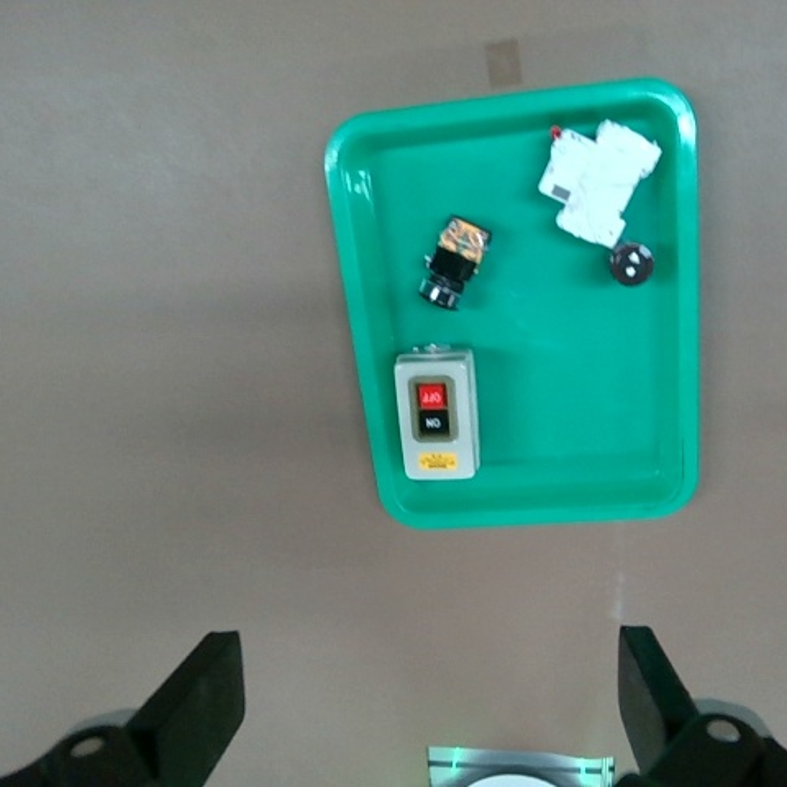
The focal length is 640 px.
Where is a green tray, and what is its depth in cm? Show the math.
Pixel: (587, 359)
Edges: (504, 96), (551, 523)
Size in the image = sqrt((551 - 504)^2 + (523 - 96)^2) = 430 px
Actual size: about 33.2 cm
Depth = focal length * actual size / size in the image = 640 * 33.2 / 430 = 49.4 cm
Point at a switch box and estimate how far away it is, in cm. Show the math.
Pixel: (438, 376)
Edges: (433, 348), (441, 479)
Size in the image = sqrt((441 - 433)^2 + (479 - 348)^2) = 131 px
Actual size: about 10.2 cm
Depth = focal length * actual size / size in the image = 640 * 10.2 / 131 = 49.8 cm
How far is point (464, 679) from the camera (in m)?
0.63
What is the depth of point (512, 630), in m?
0.60
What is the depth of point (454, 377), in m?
0.47
